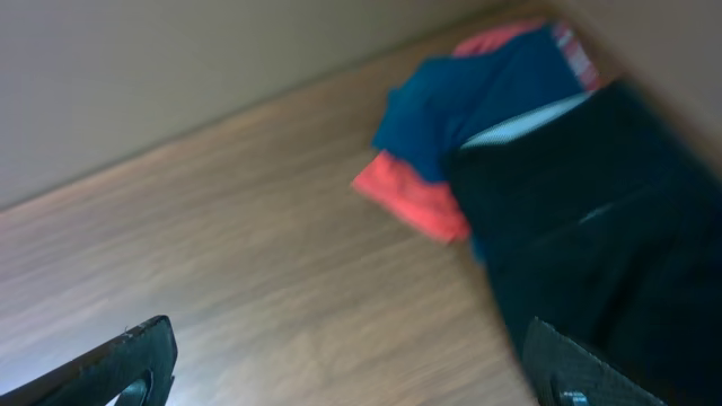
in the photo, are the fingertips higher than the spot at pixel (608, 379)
yes
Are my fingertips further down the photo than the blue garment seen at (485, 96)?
yes
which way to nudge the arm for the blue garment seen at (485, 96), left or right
right
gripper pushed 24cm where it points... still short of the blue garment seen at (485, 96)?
yes
